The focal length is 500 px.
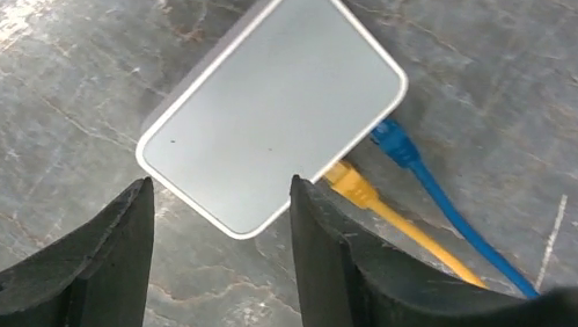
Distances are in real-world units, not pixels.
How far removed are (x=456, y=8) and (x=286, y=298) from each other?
0.168 metres

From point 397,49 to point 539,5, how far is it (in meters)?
0.068

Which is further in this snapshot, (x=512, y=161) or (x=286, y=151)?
(x=512, y=161)

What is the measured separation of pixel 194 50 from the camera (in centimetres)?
21.1

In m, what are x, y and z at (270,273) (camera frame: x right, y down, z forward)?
(-0.011, 0.057, 0.268)

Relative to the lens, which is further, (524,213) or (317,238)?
(524,213)

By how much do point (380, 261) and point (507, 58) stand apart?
18.8cm

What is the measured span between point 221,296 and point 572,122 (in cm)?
19.9

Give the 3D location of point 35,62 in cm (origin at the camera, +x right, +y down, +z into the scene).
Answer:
(-10.7, -4.2, 19.8)

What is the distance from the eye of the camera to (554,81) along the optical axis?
0.256 m

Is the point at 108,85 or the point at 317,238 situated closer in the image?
the point at 317,238

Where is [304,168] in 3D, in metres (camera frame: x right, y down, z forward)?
(0.006, 0.002, 0.220)

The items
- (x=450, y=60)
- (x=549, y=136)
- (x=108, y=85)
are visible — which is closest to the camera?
(x=108, y=85)

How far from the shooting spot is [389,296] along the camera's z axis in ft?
0.236

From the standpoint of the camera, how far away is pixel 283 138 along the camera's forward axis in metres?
0.212

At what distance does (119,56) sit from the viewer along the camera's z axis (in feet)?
0.671

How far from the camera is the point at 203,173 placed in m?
0.211

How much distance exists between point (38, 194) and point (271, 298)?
132mm

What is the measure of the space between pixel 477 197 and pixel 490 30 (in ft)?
0.286

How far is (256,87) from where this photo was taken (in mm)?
200

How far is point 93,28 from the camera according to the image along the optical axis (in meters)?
0.197

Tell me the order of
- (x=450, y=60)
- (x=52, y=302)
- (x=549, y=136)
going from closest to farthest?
(x=52, y=302) < (x=450, y=60) < (x=549, y=136)

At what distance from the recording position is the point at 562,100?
0.856 feet
